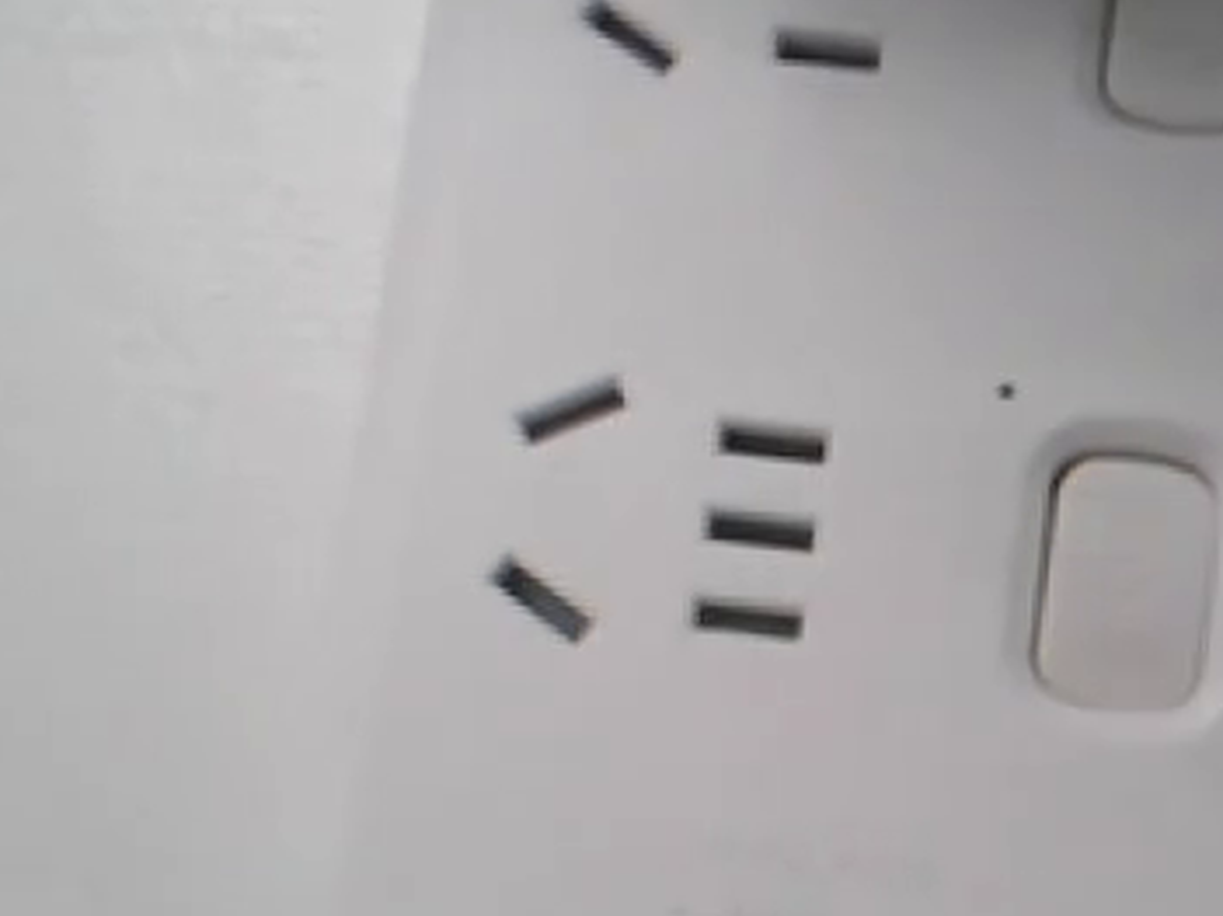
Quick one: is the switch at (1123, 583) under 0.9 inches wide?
Yep

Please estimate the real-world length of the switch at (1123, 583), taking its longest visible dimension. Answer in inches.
0.6 inches

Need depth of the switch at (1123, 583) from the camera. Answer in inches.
4.3 inches

